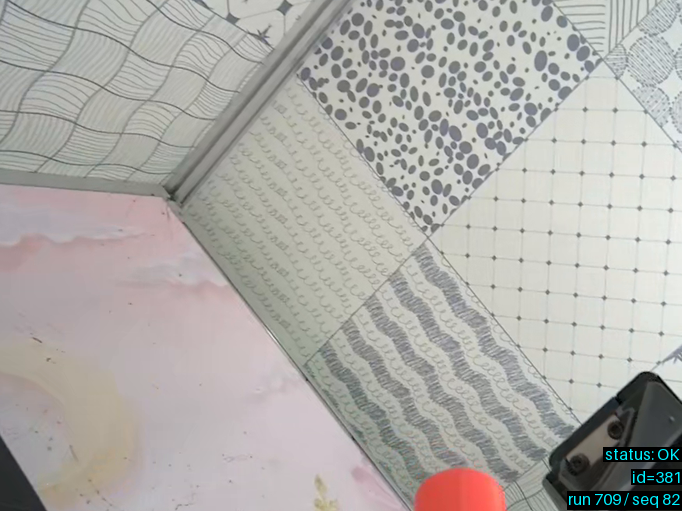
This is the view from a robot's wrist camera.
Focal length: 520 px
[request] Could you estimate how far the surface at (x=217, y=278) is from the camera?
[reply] About 839 mm
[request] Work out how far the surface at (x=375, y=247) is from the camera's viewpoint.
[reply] About 843 mm
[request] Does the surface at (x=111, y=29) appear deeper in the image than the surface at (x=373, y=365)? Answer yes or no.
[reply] No
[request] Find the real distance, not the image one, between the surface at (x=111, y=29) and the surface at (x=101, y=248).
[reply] About 232 mm
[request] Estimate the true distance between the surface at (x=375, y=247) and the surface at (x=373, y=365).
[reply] About 180 mm
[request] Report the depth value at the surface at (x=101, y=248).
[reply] About 720 mm
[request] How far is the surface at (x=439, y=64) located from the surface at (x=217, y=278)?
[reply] About 442 mm
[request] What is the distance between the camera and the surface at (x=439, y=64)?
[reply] About 789 mm
